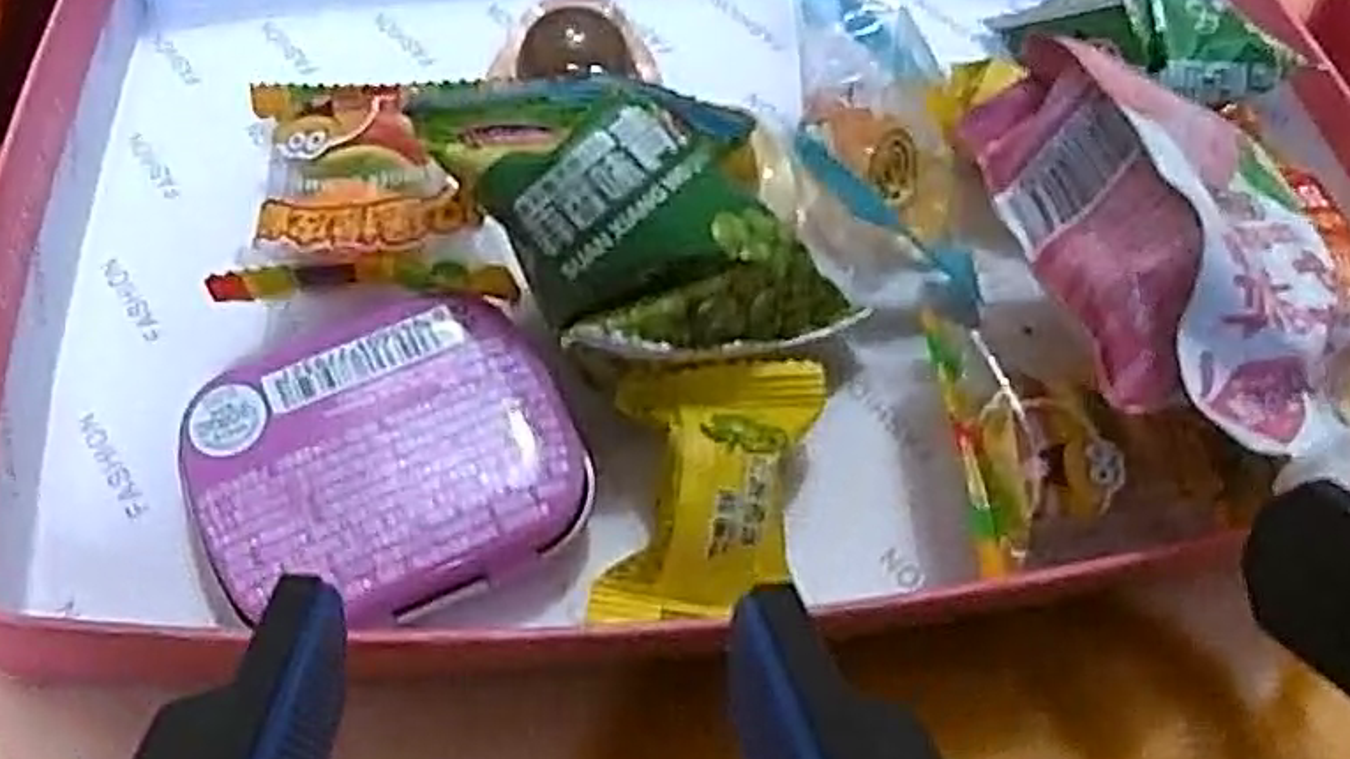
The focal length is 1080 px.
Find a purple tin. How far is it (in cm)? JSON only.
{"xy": [382, 449], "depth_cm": 15.7}
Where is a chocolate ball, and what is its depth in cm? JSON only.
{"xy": [583, 43], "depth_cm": 21.7}
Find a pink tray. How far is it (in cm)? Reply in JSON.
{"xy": [9, 325], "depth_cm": 17.1}
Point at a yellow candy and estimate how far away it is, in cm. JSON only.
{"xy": [726, 482], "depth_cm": 15.2}
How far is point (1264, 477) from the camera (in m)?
0.136
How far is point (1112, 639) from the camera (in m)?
0.156
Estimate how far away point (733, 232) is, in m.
0.158
